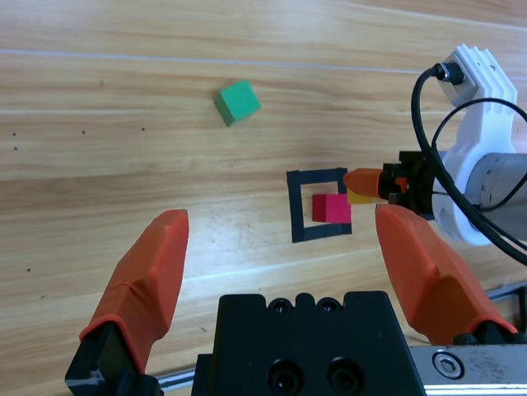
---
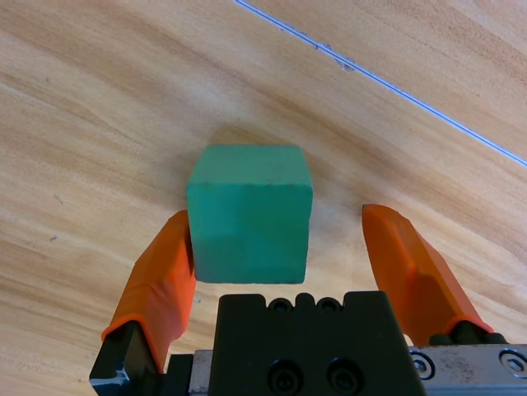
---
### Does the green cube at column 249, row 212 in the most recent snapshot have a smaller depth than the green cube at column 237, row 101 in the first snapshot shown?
yes

